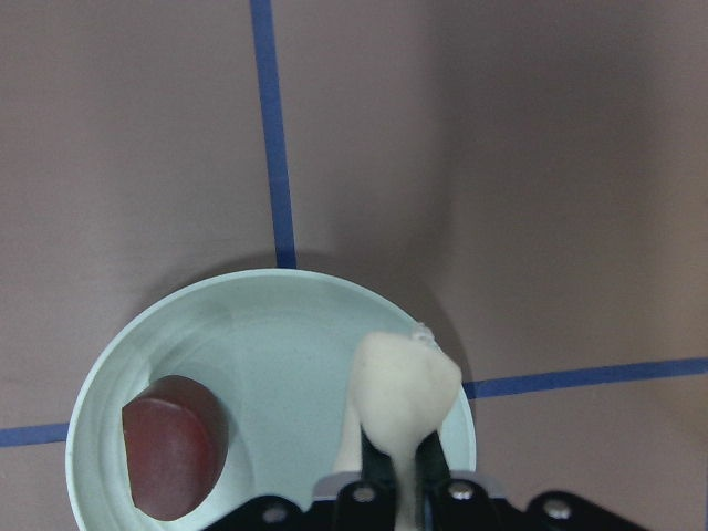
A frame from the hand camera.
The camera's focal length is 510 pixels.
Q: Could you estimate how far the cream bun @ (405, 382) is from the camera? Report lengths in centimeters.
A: Somewhere near 16.7 cm.
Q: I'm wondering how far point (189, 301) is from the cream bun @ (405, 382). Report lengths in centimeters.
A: They're about 12.8 cm apart.
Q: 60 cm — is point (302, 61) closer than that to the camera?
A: Yes.
